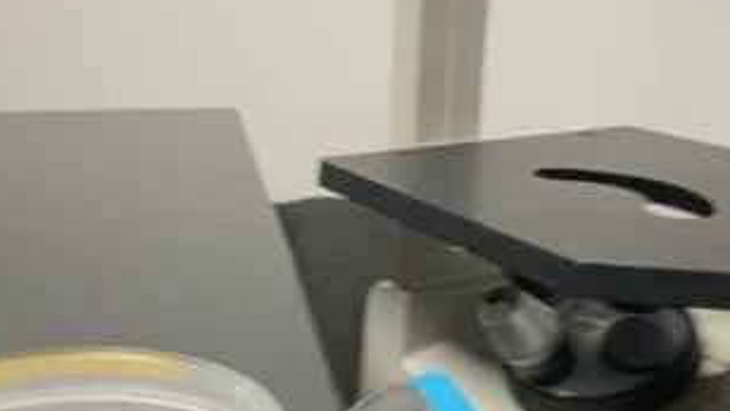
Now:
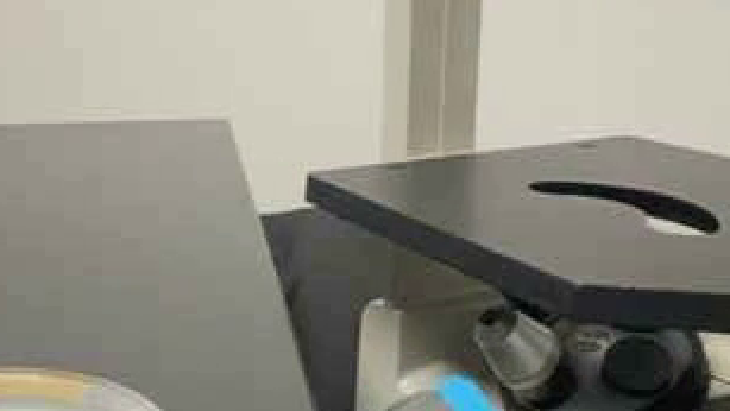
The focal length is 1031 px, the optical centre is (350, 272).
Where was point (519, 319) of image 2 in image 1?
[522, 298]
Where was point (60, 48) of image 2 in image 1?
[72, 37]
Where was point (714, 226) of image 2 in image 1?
[710, 211]
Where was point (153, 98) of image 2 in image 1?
[163, 87]
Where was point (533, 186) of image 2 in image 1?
[538, 172]
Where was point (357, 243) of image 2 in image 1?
[364, 231]
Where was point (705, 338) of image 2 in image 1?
[699, 318]
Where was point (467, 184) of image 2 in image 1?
[474, 169]
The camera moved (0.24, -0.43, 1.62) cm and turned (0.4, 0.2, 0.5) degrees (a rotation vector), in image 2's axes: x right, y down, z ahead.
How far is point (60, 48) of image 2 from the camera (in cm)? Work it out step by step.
In image 1: (72, 37)
Lens distortion: small
With the camera's turn undone = (72, 37) rotated by (-0.4, -0.2, -0.5) degrees = (67, 47)
Disparity in x = 67 − 60 = 7 px, too small to triangulate
Estimated depth ≈ 105.2 cm
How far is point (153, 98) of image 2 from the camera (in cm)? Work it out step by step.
In image 1: (163, 87)
Lens distortion: small
With the camera's turn undone = (163, 87) rotated by (-0.4, -0.2, -0.5) degrees = (158, 96)
Disparity in x = 158 − 153 = 5 px, too small to triangulate
Estimated depth ≈ 107.7 cm
